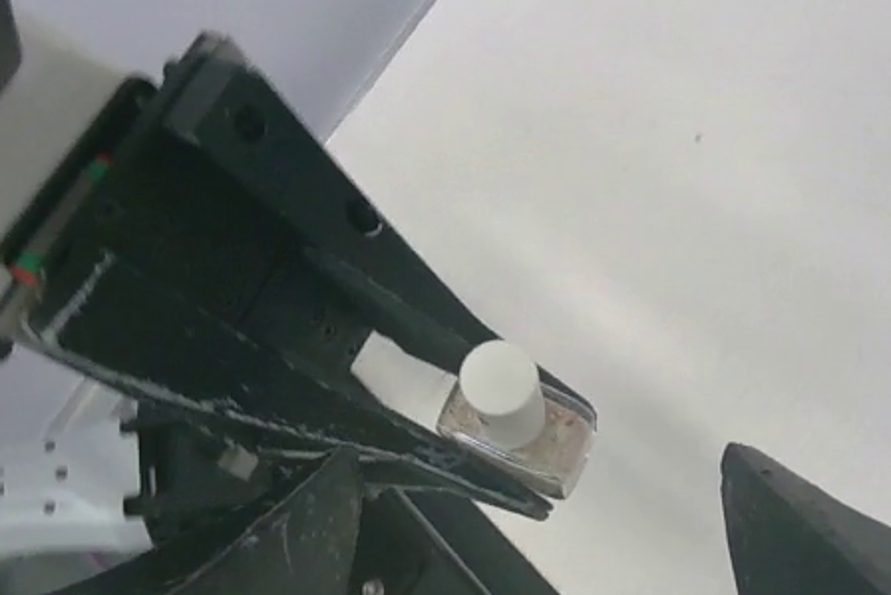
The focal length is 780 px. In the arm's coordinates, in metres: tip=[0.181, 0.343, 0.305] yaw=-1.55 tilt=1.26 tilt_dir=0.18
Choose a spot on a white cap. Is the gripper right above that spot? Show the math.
White cap: pixel (498, 373)
Going straight down, the gripper lands at: (800, 579)
Offset right in the image ≈ -0.011 m
Offset up in the image ≈ 0.020 m
Image right, in the arm's axes = (cos(yaw), sin(yaw)) = (cos(-1.55), sin(-1.55)) = (0.021, -1.000)
Image up, in the arm's axes = (-sin(yaw), cos(yaw)) = (1.000, 0.021)
Move = offset right * image right + offset up * image up = -0.011 * (0.021, -1.000) + 0.020 * (1.000, 0.021) = (0.020, 0.011) m
New position = tip + move = (0.181, 0.343) + (0.020, 0.011) = (0.201, 0.354) m
Length of the move = sqrt(0.020^2 + 0.011^2) = 0.023 m
Lined up (within 0.02 m)? 0.023 >= 0.02, so no
